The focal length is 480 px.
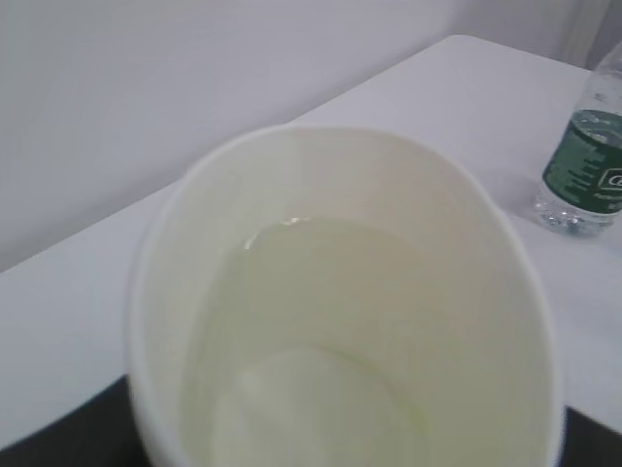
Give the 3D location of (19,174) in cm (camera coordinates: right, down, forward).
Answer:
(-19.6, -2.9, 32.5)

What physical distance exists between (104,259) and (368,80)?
378 millimetres

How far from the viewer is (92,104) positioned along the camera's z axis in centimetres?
34.1

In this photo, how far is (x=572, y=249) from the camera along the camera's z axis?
1.150 ft

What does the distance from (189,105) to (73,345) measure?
0.709ft

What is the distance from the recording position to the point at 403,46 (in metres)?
0.634

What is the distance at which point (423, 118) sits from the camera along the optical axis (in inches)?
20.08

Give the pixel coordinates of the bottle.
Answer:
(588, 165)

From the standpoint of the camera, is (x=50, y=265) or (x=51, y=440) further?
(x=50, y=265)

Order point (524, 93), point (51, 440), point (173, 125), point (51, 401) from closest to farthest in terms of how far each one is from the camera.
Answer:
point (51, 440), point (51, 401), point (173, 125), point (524, 93)

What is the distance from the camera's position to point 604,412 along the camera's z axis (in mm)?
259

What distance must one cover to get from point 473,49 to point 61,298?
0.608m

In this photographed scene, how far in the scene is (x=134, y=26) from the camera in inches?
13.24

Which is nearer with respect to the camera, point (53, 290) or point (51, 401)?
point (51, 401)

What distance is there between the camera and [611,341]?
295mm

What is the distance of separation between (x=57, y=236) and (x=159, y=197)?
0.080 m

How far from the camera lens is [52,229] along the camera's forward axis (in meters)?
0.364

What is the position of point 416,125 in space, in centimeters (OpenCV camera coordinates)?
(11.0, -9.6, 49.8)

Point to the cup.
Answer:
[340, 292]
